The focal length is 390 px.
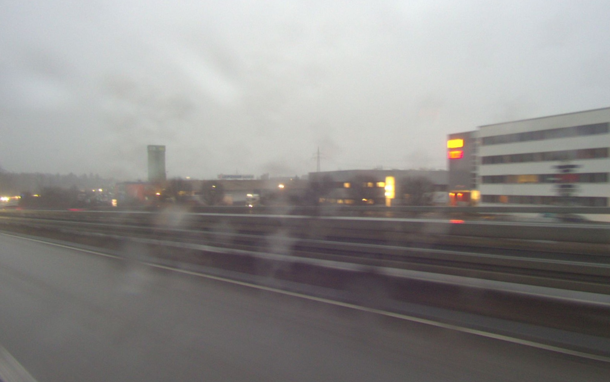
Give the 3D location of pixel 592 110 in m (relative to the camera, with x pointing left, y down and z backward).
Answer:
(-40.06, -10.83, -54.33)

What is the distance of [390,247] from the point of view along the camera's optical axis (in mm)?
6551

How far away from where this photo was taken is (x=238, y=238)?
843 centimetres

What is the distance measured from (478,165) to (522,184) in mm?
8576

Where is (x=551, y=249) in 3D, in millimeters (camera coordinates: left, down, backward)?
(-3302, 757, -5194)

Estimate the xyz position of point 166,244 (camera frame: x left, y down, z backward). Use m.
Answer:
(4.00, 1.51, -11.17)

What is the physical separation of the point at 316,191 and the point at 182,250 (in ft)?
167

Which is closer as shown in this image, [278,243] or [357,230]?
[357,230]

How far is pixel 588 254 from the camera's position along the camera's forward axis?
5.03 m

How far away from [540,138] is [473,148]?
49.9 ft

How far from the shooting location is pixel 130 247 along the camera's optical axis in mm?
12283

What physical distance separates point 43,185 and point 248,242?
181 ft

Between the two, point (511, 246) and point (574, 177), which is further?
point (574, 177)

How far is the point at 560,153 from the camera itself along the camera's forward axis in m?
58.0

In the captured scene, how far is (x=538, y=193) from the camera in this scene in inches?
2391

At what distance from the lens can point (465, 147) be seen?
7714cm

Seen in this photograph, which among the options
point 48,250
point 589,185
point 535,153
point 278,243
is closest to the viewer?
point 278,243

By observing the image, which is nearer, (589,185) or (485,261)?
(485,261)

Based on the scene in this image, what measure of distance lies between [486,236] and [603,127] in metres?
62.1

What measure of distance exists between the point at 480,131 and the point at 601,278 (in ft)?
234

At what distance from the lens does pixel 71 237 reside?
1457cm

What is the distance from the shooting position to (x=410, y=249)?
5.84 metres

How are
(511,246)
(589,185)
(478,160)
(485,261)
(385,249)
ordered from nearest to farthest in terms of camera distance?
1. (485,261)
2. (511,246)
3. (385,249)
4. (589,185)
5. (478,160)
